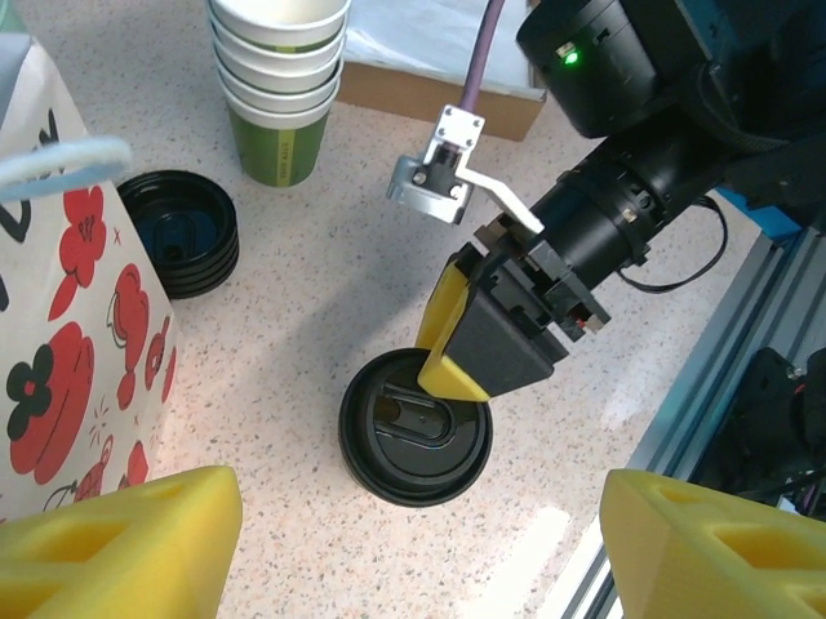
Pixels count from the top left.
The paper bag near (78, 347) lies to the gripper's left.
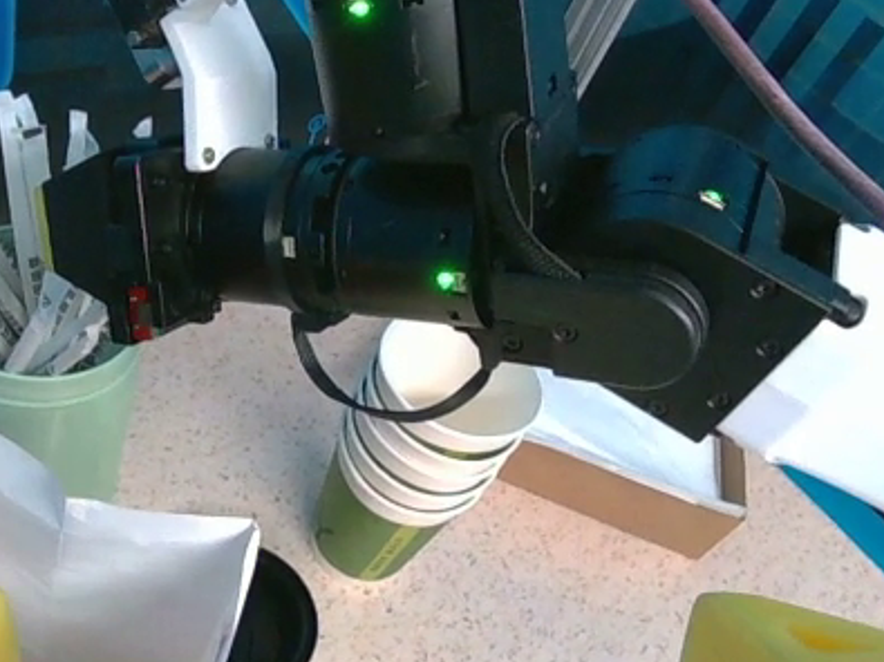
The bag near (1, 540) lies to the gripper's left.
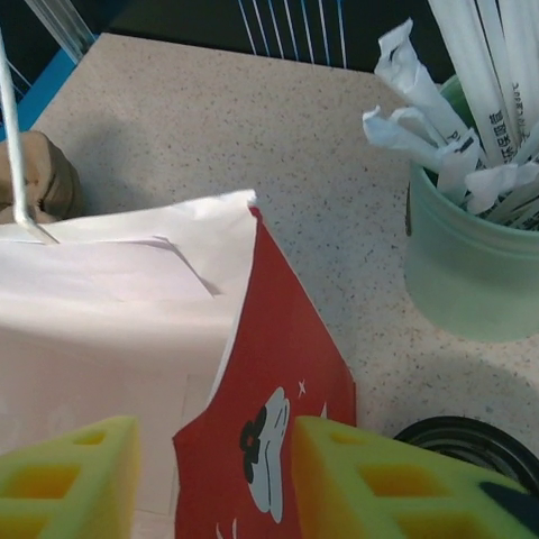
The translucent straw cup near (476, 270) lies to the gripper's right.
